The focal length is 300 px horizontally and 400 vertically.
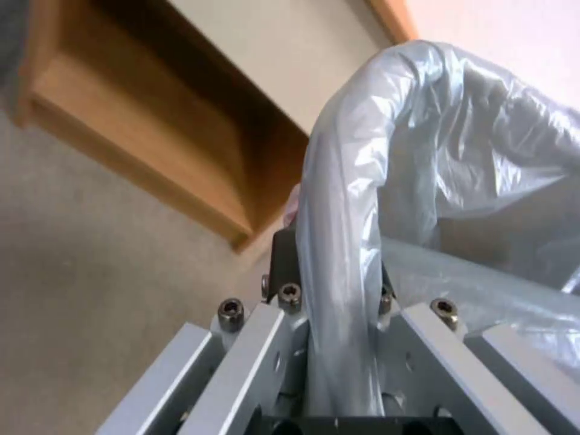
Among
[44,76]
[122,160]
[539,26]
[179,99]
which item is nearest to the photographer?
[44,76]

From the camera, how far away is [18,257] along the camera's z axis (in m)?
0.376

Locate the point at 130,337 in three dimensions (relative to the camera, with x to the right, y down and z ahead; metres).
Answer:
(-0.239, 0.134, 0.436)

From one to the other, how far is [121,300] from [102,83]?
10.27 inches

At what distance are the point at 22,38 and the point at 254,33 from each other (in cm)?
41.4

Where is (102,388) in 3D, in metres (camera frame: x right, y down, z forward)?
(-0.253, 0.172, 0.392)

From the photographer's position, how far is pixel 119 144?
1.494ft

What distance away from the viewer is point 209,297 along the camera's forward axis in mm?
557

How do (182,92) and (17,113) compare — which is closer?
(17,113)

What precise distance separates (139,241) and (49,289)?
0.132 metres

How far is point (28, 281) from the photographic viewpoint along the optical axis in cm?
37.4

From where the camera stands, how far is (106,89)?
0.472 meters

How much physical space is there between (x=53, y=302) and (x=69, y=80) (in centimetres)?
24.2

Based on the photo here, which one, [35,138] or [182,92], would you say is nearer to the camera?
[35,138]

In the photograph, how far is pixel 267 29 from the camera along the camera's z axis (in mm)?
339

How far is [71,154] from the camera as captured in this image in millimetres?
458

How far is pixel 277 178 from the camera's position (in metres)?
0.595

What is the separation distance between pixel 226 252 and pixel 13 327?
0.335m

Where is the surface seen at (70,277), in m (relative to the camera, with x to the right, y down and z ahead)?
(-0.307, 0.063, 0.408)

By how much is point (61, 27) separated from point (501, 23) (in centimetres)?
85.1

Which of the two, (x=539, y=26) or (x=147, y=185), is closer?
(x=147, y=185)

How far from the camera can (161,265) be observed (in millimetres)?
507

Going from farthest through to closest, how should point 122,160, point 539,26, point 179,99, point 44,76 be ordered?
point 539,26
point 179,99
point 122,160
point 44,76
